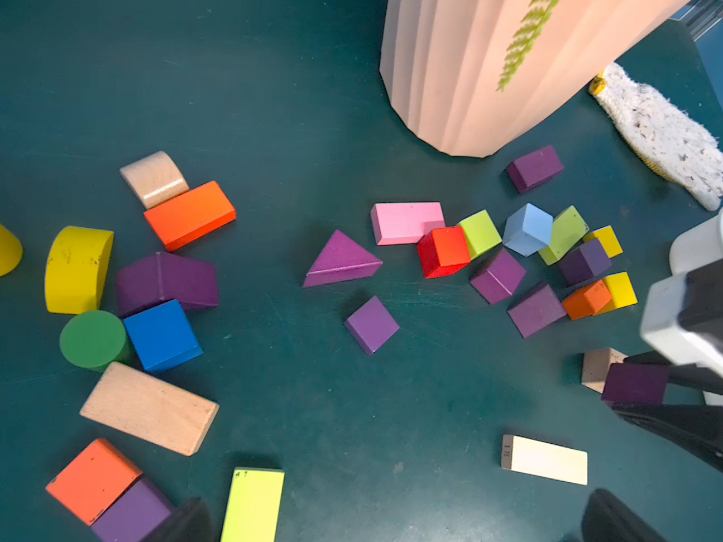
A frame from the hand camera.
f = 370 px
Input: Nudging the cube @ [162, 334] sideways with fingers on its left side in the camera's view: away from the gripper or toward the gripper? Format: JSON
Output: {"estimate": "toward the gripper"}
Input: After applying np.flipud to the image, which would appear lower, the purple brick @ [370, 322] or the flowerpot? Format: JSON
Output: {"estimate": "the flowerpot"}
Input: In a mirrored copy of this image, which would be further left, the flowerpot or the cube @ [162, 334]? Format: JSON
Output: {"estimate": "the flowerpot"}
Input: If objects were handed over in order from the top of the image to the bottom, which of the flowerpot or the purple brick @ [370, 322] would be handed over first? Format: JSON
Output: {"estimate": "the flowerpot"}
